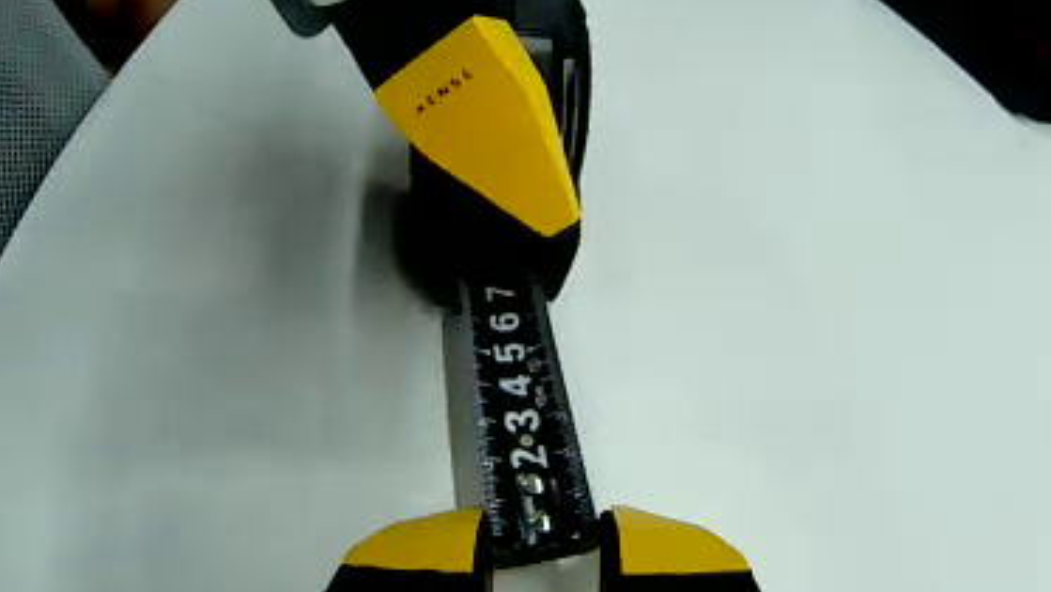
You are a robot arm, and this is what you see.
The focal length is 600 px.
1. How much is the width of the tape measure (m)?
The true width of the tape measure is 0.022 m.
